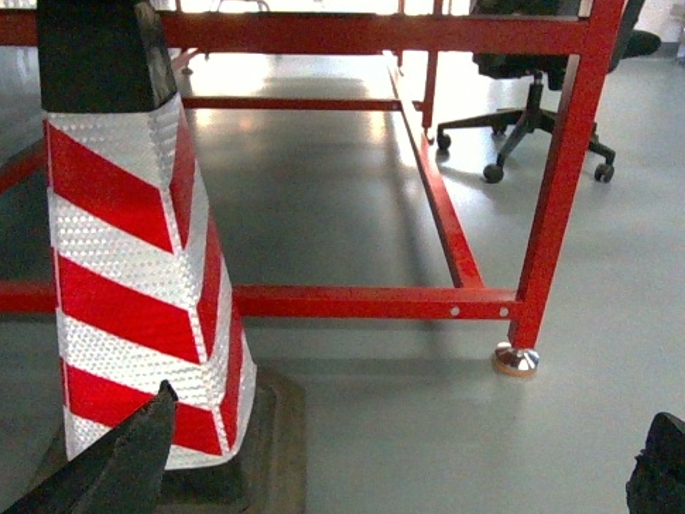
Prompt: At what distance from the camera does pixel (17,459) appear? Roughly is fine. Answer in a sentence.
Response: Pixel (17,459) appears at a camera distance of 78 cm.

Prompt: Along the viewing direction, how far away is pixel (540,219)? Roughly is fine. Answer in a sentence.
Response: The range from the camera to pixel (540,219) is 85 cm.

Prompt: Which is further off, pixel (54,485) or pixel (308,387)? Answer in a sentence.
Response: Of pixel (54,485) and pixel (308,387), the more distant from the viewpoint is pixel (308,387).

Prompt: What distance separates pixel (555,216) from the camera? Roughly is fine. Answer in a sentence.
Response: Looking through the camera, pixel (555,216) is about 84 cm away.

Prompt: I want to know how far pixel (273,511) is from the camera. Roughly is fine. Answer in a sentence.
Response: The range from the camera to pixel (273,511) is 69 cm.

